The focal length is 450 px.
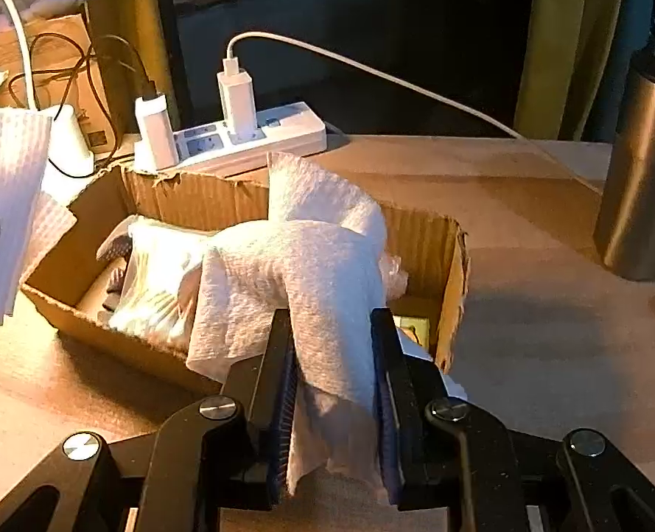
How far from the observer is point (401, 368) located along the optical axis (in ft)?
0.312

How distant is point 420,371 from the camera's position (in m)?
0.098

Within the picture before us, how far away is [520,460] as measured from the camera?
7.2cm

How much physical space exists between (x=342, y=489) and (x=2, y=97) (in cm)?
48.9

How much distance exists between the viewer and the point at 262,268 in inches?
5.09

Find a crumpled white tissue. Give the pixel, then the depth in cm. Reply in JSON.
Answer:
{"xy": [314, 259], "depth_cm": 12.1}

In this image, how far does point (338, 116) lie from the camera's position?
0.874m

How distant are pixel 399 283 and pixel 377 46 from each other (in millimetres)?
707

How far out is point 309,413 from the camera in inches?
3.93

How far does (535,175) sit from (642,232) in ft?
0.496

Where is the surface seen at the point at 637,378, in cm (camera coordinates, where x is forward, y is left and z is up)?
(23.5, -19.6, -7.9)

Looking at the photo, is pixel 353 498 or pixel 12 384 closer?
pixel 353 498

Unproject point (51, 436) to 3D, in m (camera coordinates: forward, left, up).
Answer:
(0.232, 0.170, -0.113)

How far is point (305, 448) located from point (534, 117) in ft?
2.903

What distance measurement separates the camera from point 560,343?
26.5cm

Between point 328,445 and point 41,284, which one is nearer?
point 328,445

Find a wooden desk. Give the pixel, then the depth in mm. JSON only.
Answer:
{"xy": [543, 333], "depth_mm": 272}

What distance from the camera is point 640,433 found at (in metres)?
0.209

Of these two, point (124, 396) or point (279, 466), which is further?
point (124, 396)
